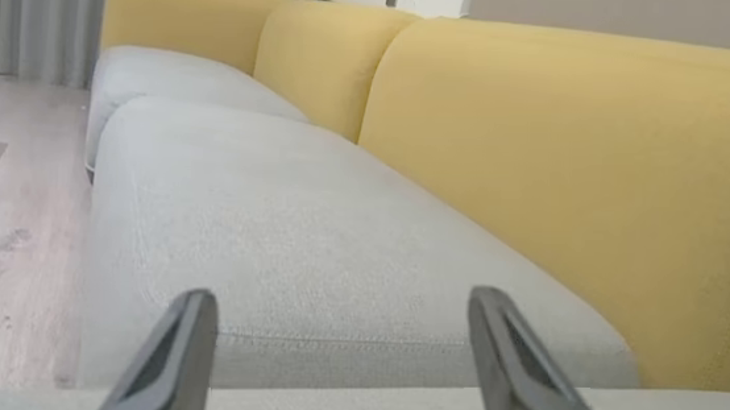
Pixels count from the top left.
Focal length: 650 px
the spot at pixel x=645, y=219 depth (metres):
0.808
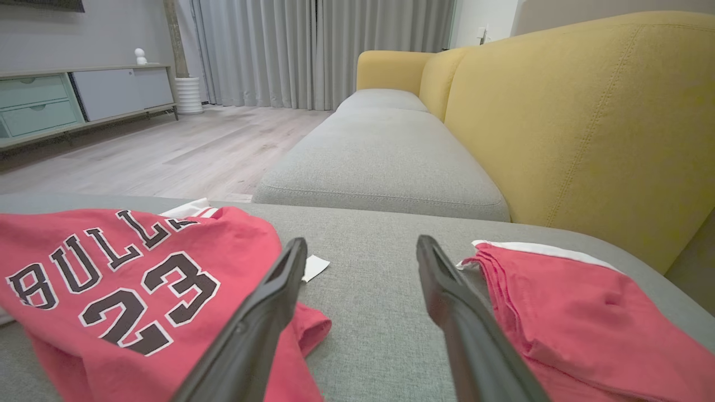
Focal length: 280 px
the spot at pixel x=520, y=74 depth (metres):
0.650
